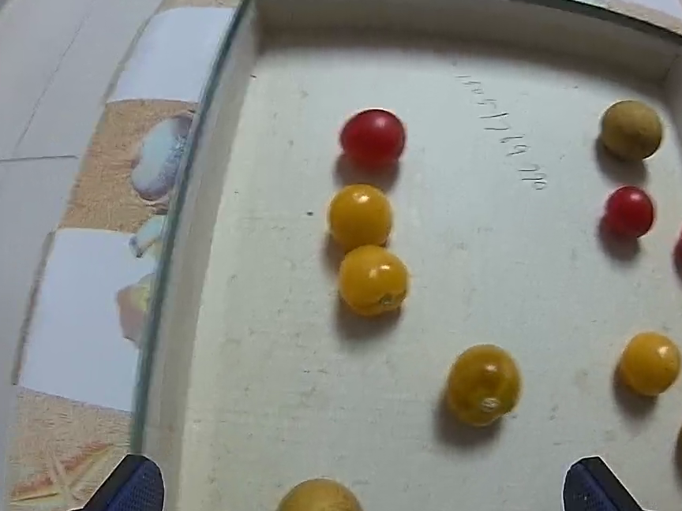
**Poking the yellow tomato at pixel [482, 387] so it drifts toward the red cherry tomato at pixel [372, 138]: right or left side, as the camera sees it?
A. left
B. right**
B

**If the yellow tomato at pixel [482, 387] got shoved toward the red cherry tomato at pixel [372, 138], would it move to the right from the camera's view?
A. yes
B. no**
B

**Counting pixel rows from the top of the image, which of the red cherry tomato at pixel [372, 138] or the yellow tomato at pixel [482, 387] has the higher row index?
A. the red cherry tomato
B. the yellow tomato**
B

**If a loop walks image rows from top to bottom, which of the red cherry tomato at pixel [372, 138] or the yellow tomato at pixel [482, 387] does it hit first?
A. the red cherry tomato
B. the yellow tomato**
A

